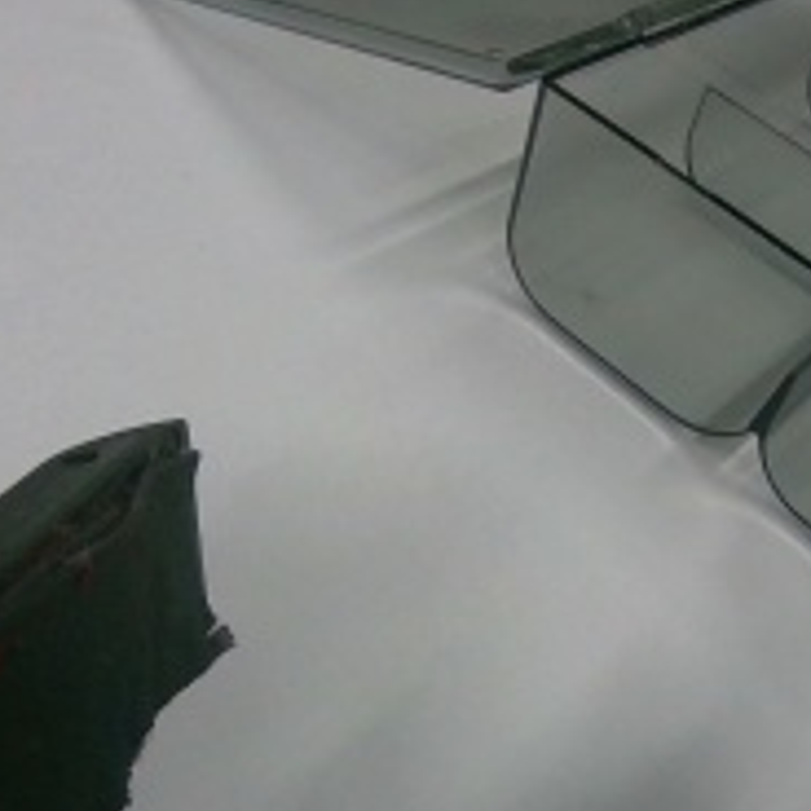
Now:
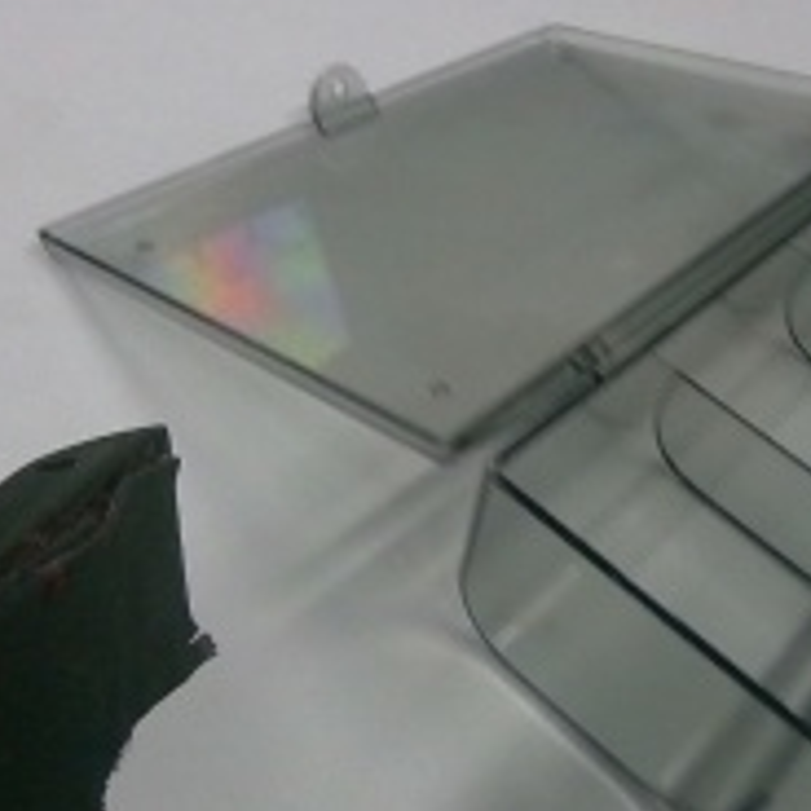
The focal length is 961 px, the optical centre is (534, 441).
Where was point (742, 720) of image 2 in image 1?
[771, 295]
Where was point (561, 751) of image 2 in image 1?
[600, 392]
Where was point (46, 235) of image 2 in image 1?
out of view
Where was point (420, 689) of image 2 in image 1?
[469, 331]
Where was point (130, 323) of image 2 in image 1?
[197, 41]
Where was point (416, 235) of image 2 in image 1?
[462, 3]
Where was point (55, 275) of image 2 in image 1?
[130, 1]
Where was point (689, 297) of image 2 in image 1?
out of view
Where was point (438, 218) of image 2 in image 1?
out of view
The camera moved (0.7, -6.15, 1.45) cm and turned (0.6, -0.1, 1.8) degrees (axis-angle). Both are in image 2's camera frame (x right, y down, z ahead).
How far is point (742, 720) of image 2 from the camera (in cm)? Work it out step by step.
In image 1: (771, 295)
Lens distortion: small
Without the rotation = (771, 295) rotated by (-0.6, 0.1, -1.8) degrees = (768, 298)
Disparity in y = 298 - 720 = -422 px
Pixels from centre = 298 - 441 = -143 px
Depth = (focal length * move down - pixels from centre * move ahead) / disparity = (961 * (-6.15) - (-143) * 1.45) / (-422) = (-5910.15 - (-207.35)) / (-422) = -5702.8 / (-422) = 13.5 cm
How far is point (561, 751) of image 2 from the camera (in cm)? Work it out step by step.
In image 1: (600, 392)
Lens distortion: small
Without the rotation = (600, 392) rotated by (-0.6, 0.1, -1.8) degrees = (600, 400)
Disparity in y = 400 - 751 = -351 px
Pixels from centre = 400 - 441 = -41 px
Depth = (focal length * move down - pixels from centre * move ahead) / disparity = (961 * (-6.15) - (-41) * 1.45) / (-351) = (-5910.15 - (-59.45)) / (-351) = -5850.7 / (-351) = 16.7 cm
